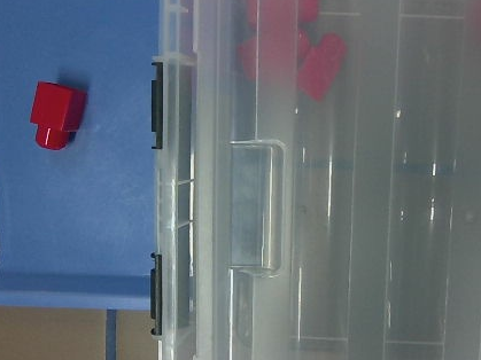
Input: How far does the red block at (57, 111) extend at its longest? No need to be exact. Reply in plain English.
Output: 2 inches end to end.
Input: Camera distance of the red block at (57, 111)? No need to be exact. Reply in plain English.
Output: I'd say 18 inches.
